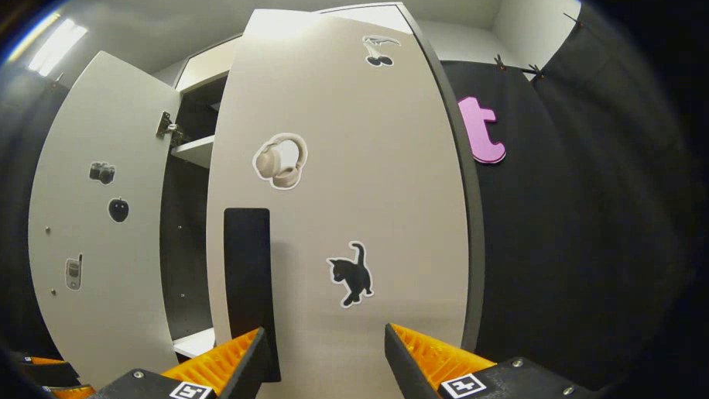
1. What's the depth to the spot at pixel (255, 365) (centimeters)? Round it.
~10 cm
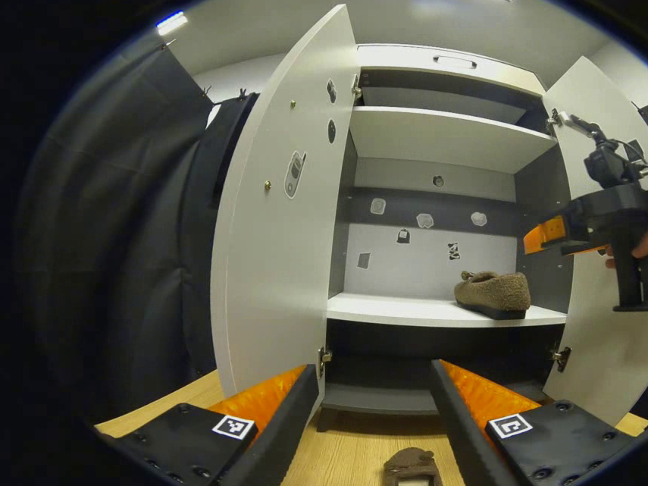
2. What's the depth to the spot at pixel (484, 221) (centimeters)? Round it.
~59 cm
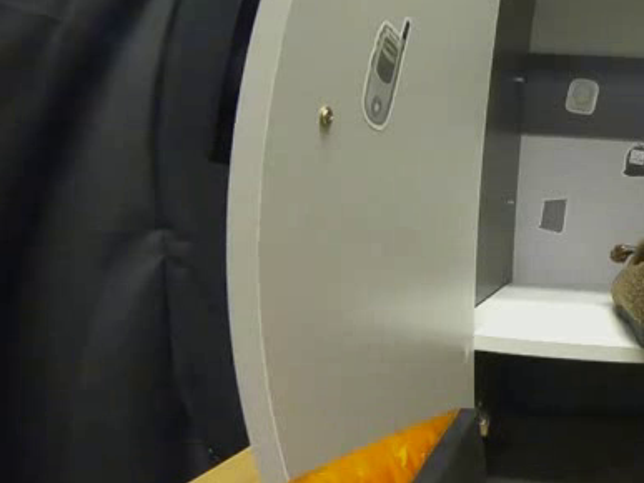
3. What's the depth to the cabinet shelf @ (558, 328) (centimeters)? Round it.
~43 cm
